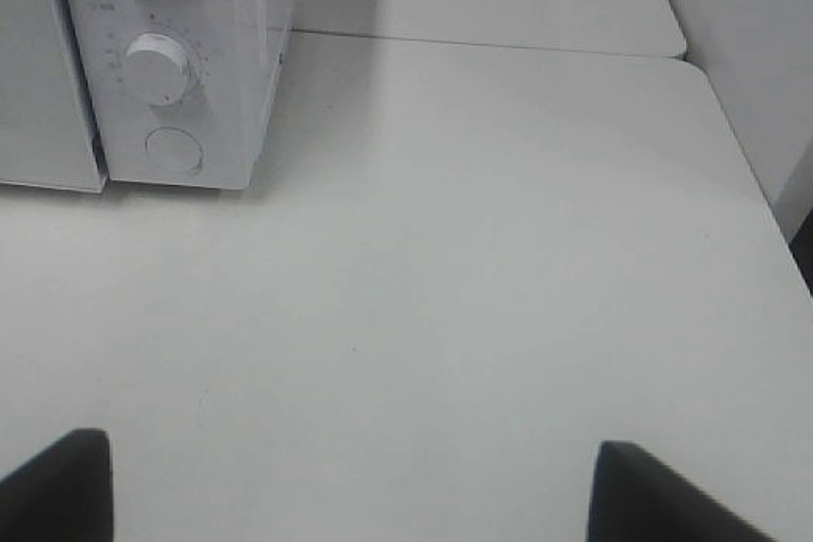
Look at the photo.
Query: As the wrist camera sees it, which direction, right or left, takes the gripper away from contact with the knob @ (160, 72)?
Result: right
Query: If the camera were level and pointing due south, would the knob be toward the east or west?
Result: east
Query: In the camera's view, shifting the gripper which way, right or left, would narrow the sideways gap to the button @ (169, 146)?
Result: left
